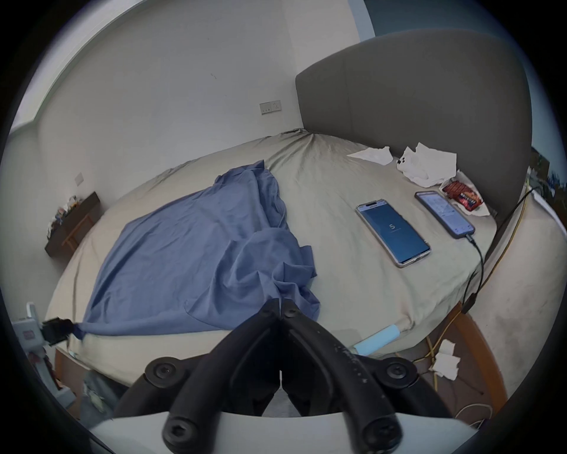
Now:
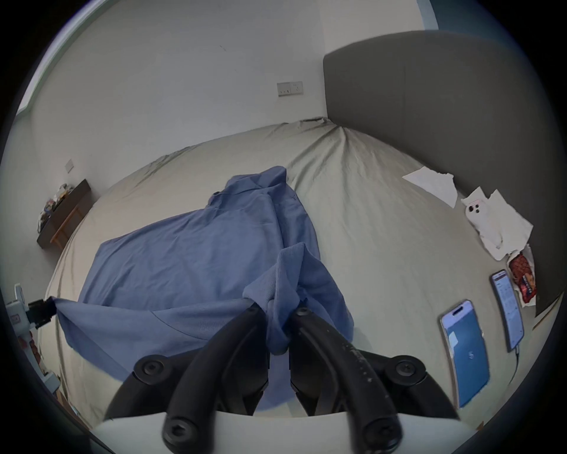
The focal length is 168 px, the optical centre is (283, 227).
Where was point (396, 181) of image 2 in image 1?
[341, 158]
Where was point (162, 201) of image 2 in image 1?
[177, 191]
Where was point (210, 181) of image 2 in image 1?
[213, 176]
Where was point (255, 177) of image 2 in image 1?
[245, 167]
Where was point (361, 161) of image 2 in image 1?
[318, 151]
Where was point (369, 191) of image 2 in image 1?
[317, 165]
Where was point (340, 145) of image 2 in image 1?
[307, 144]
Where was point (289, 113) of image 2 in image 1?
[271, 127]
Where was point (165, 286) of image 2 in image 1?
[187, 222]
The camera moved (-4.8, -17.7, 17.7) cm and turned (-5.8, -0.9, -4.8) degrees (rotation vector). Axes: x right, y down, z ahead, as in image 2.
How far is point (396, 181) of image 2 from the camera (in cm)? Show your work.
In image 1: (341, 158)
Lens distortion: too large to triangulate
Depth ≈ 36.1 cm
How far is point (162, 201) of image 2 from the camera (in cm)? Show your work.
In image 1: (177, 191)
Lens distortion: too large to triangulate
Depth ≈ 45.7 cm
